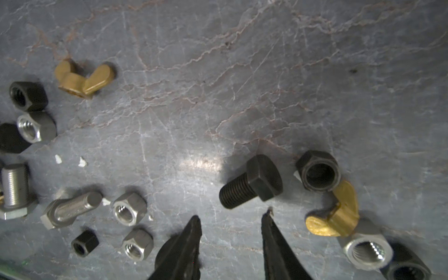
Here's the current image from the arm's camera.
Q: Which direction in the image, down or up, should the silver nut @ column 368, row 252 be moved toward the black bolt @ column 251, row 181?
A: up
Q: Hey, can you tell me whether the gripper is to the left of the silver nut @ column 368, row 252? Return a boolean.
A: True
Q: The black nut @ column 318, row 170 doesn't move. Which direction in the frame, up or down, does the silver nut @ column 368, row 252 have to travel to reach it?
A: up
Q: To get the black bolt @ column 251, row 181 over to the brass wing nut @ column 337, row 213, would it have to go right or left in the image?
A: right
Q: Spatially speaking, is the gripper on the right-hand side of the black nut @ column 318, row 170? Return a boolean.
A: False
